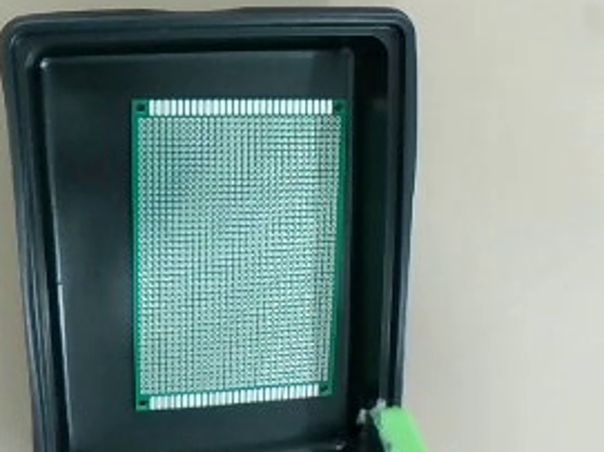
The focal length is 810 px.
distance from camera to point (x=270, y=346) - 0.31 metres
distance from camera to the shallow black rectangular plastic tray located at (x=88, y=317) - 0.29 metres
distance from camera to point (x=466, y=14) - 0.31 metres
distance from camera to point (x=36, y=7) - 0.26 metres
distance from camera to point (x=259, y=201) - 0.30 metres
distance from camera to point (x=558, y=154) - 0.34 metres
